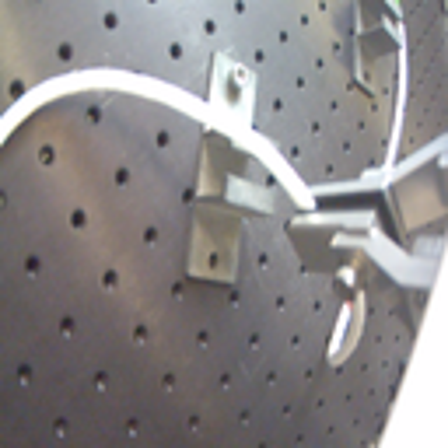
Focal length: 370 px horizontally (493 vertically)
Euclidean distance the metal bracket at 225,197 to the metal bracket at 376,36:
0.173 m
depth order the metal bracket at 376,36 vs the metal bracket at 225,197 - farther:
The metal bracket at 376,36
